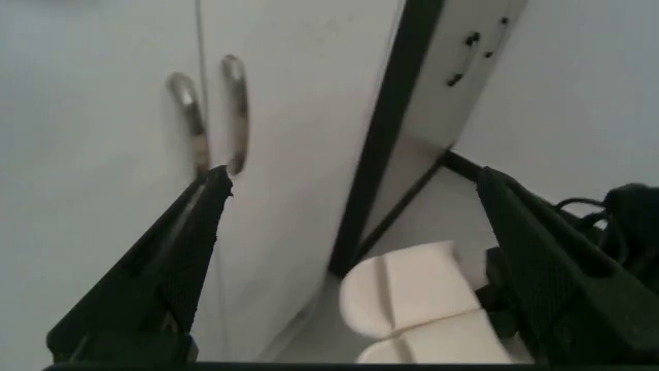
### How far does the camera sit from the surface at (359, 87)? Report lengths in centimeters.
33.6 cm

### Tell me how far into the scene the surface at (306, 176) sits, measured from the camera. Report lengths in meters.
0.326 m

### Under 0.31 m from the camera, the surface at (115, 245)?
Yes

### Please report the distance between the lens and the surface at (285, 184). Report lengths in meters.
0.301 m

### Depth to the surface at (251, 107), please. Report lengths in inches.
8.5 in

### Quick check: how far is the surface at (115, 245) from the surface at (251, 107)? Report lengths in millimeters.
110 mm

